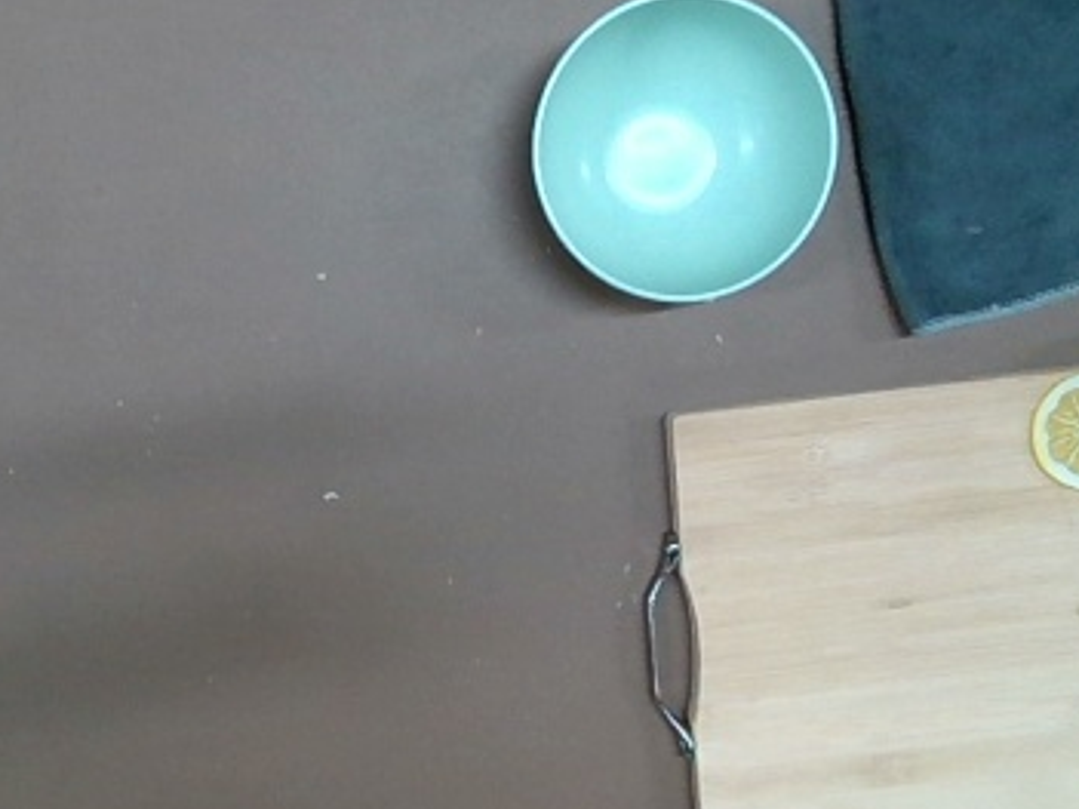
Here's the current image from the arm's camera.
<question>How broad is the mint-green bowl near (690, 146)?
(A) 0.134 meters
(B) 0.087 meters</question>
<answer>A</answer>
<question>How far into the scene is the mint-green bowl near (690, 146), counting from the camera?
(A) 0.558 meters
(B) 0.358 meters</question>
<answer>A</answer>
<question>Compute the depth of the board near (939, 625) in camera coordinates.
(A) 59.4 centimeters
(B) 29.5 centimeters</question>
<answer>A</answer>
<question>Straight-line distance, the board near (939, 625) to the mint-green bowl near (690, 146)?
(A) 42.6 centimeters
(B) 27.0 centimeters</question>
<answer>B</answer>
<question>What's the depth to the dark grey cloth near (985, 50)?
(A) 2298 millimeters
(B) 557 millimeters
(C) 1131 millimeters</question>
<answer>B</answer>
